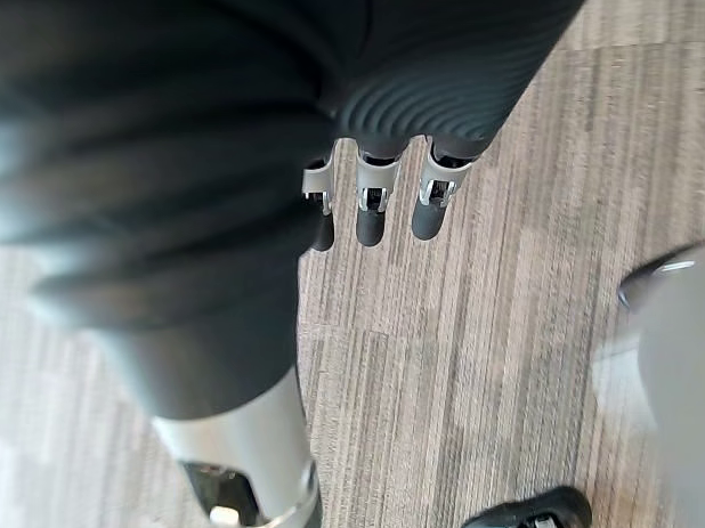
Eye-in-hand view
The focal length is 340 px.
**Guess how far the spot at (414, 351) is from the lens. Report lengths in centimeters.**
~58.8 centimeters

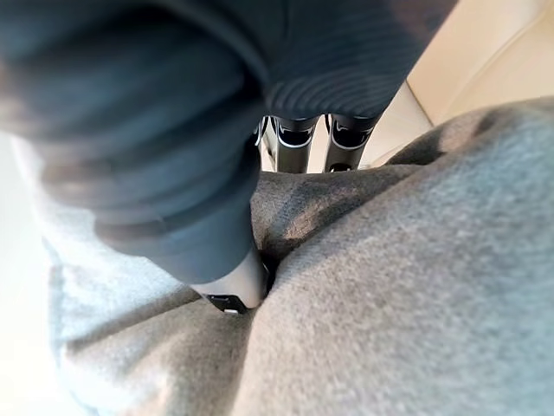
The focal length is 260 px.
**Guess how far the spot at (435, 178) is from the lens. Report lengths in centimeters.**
~7.7 centimeters

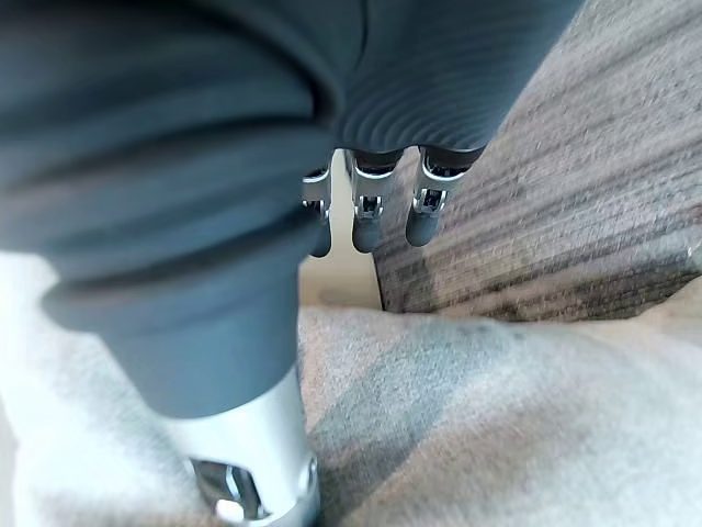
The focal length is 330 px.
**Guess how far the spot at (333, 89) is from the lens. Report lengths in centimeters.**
~5.9 centimeters

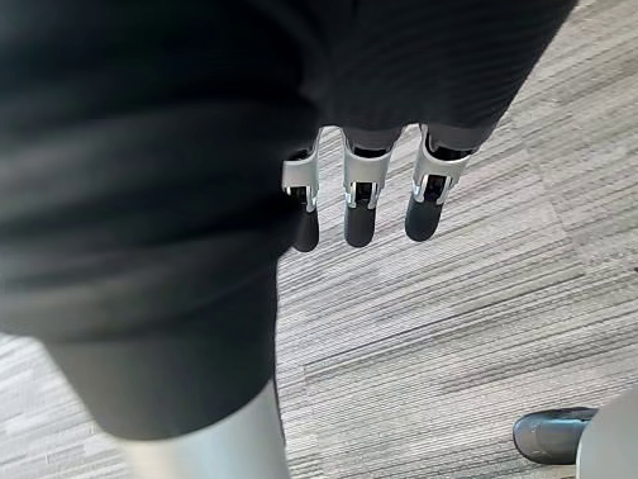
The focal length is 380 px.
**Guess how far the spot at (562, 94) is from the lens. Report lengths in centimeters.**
~61.0 centimeters

